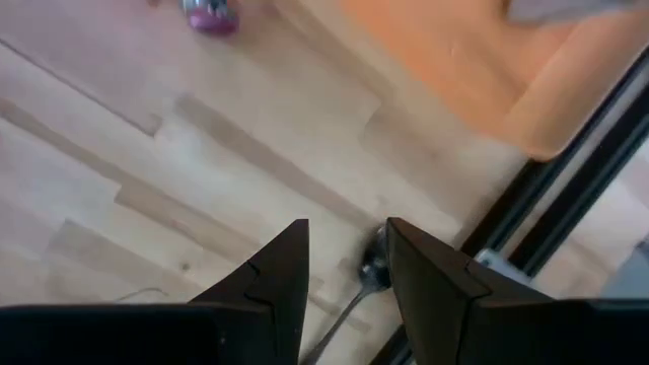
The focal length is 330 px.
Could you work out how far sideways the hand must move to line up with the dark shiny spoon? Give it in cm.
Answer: Right: 3.5 centimeters.
